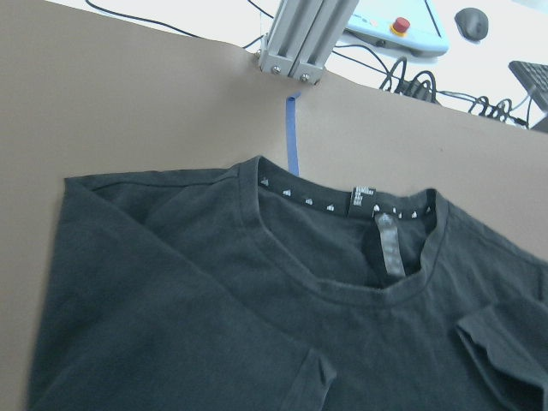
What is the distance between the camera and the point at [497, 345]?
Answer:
31.6 centimetres
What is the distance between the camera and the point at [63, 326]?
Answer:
22.9 centimetres
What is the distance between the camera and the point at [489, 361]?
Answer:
30.7 centimetres
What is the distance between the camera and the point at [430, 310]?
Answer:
32.3 centimetres
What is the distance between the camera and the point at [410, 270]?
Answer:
33.8 centimetres
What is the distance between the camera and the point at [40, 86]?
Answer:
31.7 centimetres
